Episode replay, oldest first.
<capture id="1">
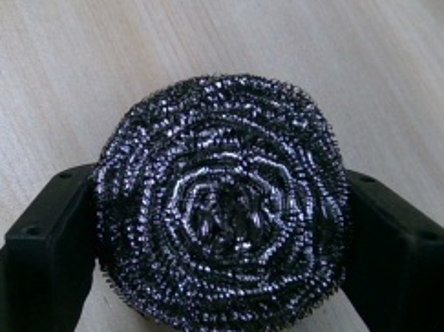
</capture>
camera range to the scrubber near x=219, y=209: 6.7 cm
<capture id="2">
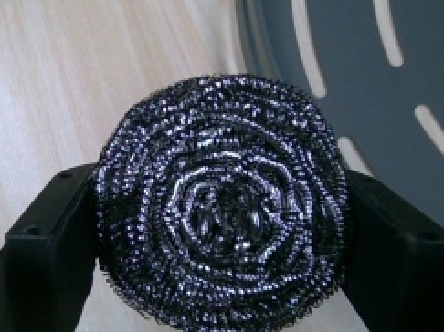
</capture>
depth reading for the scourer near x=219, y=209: 6.8 cm
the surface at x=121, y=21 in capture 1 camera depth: 11.8 cm
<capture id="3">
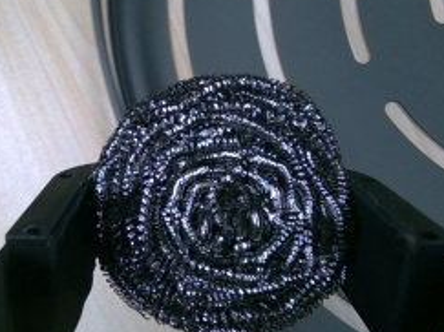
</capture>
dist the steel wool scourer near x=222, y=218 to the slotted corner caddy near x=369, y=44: 15.5 cm
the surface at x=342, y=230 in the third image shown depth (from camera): 7.3 cm
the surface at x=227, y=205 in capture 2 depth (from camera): 6.8 cm
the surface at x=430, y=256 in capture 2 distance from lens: 6.6 cm
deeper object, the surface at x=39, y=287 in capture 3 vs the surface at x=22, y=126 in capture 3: the surface at x=22, y=126 in capture 3
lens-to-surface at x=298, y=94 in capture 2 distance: 7.4 cm
